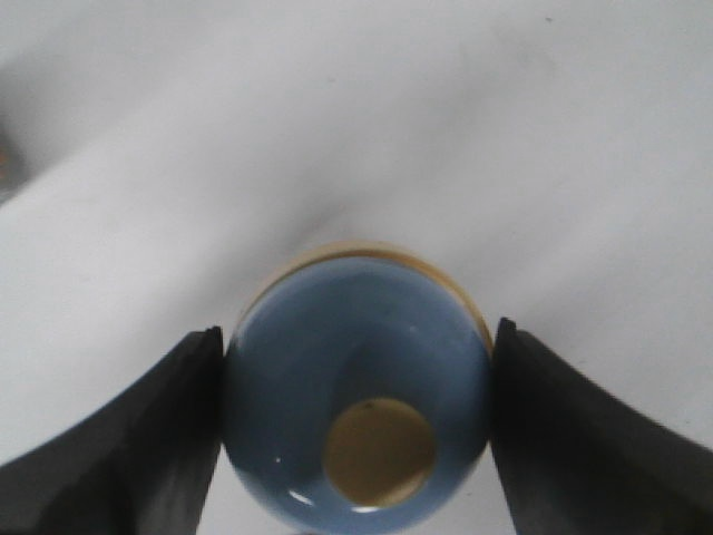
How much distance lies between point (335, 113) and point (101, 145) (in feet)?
0.271

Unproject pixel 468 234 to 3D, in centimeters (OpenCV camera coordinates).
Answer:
(4.2, -0.3, 20.6)

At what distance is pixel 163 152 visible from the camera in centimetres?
19.4

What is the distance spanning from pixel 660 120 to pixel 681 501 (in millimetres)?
191

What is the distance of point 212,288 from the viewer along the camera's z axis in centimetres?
19.6

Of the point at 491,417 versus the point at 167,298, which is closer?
the point at 491,417

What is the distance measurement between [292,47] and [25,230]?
0.113 m

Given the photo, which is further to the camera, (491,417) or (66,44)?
(66,44)

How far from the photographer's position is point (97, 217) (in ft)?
0.629

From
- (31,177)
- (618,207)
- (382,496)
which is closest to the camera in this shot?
(382,496)

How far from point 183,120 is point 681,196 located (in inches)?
7.56

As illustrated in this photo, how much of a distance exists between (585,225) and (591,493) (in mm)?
151

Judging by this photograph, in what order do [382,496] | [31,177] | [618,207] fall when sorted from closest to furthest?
[382,496] < [31,177] < [618,207]

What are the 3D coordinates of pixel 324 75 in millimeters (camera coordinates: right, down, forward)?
(-12, -61, 200)

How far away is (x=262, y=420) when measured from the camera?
9.7 centimetres

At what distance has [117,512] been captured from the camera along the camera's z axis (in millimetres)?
72

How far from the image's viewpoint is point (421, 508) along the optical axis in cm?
10.1

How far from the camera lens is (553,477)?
0.088 metres

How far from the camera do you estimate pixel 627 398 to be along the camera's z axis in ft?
0.703

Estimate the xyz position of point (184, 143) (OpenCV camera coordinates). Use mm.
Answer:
(-62, -35, 195)

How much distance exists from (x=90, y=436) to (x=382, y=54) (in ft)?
0.545

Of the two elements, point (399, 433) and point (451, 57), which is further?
point (451, 57)

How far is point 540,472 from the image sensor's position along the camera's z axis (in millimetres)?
92
